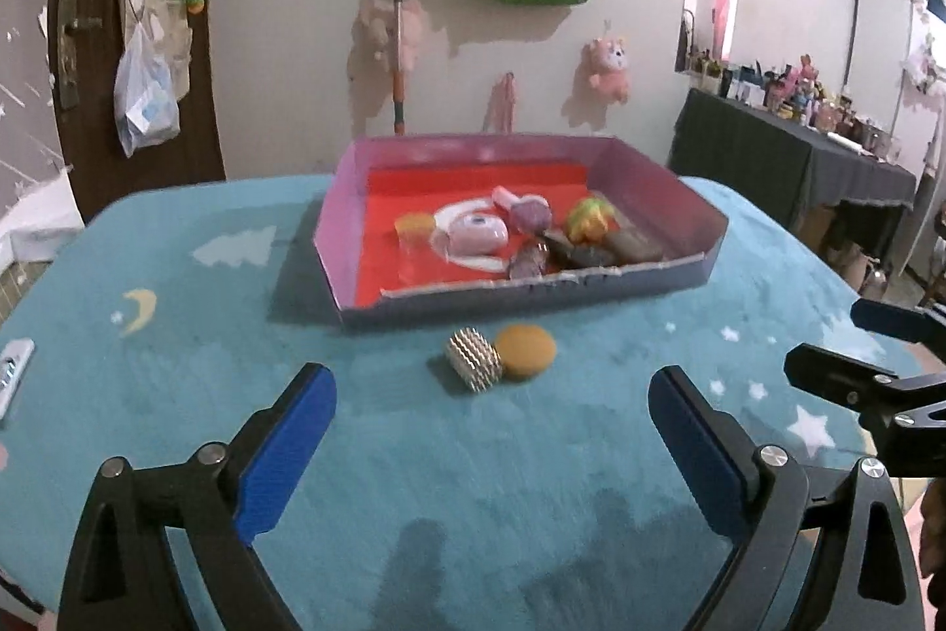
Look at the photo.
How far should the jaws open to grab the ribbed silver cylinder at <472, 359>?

0.026 m

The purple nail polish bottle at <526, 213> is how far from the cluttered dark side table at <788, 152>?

1.101 m

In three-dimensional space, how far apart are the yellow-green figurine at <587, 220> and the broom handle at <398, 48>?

1.005 m

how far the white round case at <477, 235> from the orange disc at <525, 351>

0.128 m

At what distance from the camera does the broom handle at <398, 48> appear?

1.081 m

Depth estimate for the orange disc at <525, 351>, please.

0.238 m

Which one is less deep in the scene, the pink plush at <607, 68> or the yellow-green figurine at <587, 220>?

the yellow-green figurine

